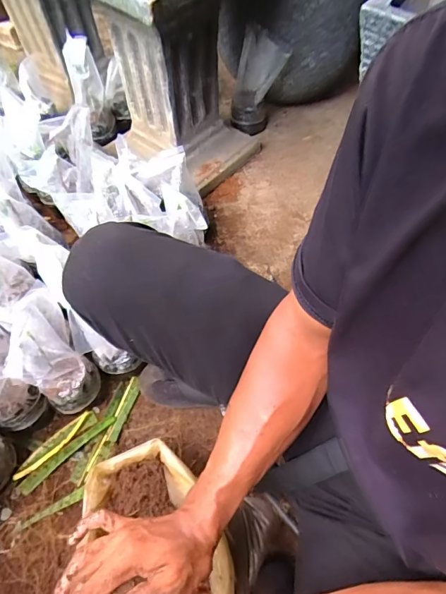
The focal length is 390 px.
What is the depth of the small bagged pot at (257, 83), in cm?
98.1
